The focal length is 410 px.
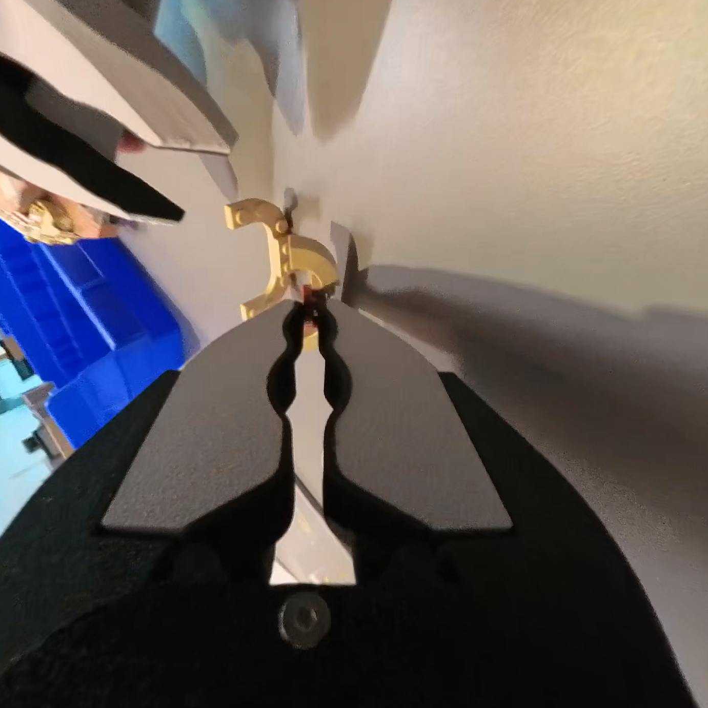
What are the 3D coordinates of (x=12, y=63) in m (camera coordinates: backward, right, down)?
(-0.125, -0.116, -0.099)

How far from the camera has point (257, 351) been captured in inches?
3.88

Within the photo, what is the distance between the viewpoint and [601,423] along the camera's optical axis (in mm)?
107

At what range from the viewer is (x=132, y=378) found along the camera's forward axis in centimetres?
29.7

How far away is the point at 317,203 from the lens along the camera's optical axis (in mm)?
138

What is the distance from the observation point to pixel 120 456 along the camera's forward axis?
0.231ft

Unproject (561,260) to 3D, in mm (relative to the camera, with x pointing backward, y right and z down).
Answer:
(-95, 44, -20)

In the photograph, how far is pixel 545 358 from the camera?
10.9 centimetres

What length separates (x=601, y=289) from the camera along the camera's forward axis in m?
0.092

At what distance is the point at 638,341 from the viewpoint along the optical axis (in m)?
0.093

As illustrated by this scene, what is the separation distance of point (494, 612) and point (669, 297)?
0.067m

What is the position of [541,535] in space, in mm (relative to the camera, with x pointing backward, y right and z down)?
(-67, 28, 27)

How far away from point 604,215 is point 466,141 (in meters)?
0.033

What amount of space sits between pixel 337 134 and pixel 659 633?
0.124 m

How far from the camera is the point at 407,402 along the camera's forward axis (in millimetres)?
88

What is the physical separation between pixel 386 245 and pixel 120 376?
9.61 inches

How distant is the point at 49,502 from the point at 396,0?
0.397 ft

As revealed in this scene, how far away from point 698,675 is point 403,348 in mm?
119
